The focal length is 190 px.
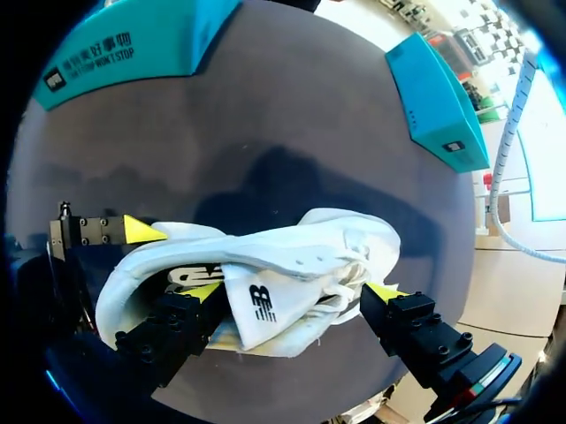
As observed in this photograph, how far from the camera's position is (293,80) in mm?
212

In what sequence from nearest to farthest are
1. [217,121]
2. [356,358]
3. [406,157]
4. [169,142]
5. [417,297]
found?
[417,297] < [169,142] < [217,121] < [356,358] < [406,157]

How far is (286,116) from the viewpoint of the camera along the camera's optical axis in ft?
0.678

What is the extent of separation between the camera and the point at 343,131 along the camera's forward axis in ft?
0.790

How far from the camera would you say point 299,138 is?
21.3cm

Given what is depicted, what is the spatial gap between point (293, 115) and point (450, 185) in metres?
0.505

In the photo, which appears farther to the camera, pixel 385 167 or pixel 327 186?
pixel 385 167

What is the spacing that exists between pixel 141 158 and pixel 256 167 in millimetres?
133

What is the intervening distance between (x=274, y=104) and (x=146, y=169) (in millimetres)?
168

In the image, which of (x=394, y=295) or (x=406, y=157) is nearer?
(x=394, y=295)

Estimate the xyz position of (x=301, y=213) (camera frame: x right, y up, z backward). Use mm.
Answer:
(6, 4, -211)

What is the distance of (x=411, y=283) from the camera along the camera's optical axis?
30.2cm

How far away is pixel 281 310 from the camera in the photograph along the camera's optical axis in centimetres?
9.2

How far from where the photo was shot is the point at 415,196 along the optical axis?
30.8cm

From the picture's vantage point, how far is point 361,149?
0.827 feet

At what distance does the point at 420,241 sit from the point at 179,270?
394 mm

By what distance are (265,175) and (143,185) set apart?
135 mm

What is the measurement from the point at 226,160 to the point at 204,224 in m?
0.070

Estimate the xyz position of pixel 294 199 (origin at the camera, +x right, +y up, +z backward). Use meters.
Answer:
(-0.001, 0.020, -0.208)

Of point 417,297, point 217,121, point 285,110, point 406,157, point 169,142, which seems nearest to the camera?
point 417,297

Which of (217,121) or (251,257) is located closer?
(251,257)

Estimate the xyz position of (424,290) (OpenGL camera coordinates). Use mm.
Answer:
(294, -167, -328)

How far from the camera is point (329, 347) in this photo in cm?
22.3
